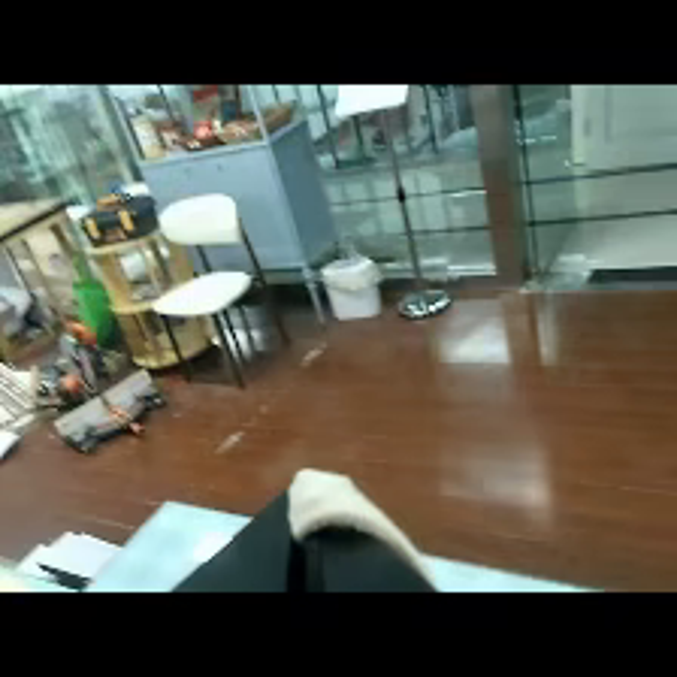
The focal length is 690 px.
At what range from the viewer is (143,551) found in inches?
43.12

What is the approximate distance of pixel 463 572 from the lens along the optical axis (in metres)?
0.886

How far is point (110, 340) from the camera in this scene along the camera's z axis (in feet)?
14.876

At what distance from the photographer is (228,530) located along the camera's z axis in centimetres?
108.7

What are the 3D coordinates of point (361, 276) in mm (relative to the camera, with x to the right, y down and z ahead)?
(373, -554, 3845)

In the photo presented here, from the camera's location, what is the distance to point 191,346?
13.254 feet

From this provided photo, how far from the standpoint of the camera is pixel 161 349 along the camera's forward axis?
4.104 m

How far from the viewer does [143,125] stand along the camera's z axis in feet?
14.160

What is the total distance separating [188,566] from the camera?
1039mm

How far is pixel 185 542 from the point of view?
1088 mm
